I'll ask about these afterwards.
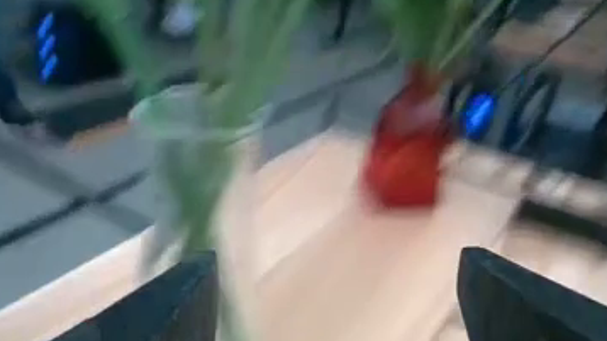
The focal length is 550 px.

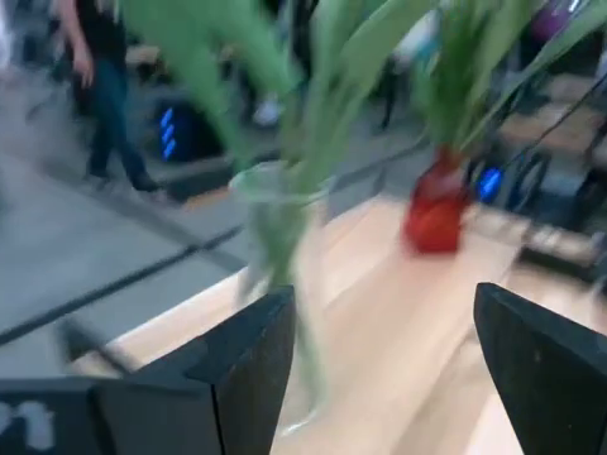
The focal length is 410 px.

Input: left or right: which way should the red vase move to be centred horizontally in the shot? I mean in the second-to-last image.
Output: left
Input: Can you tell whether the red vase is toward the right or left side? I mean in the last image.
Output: right
